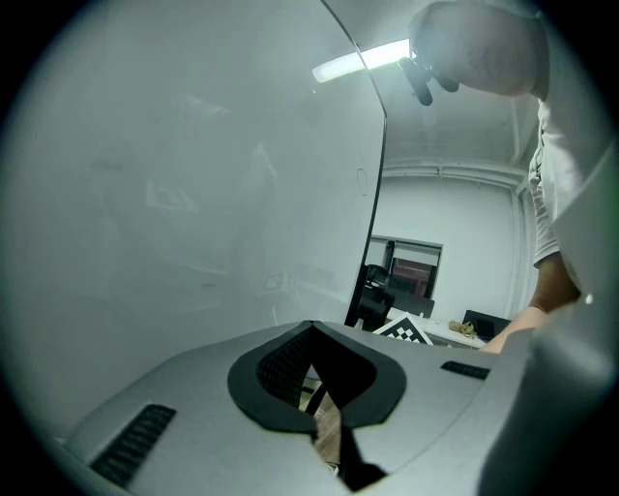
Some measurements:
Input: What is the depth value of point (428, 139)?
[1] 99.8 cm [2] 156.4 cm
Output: 2
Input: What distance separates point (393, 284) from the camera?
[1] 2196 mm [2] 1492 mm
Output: 1
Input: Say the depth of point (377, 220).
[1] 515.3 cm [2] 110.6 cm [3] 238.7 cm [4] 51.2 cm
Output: 3
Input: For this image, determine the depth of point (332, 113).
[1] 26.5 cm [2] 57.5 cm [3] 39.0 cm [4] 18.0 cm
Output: 4
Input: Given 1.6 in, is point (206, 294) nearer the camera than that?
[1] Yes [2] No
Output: 2
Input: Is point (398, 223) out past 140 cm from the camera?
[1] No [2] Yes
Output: 2
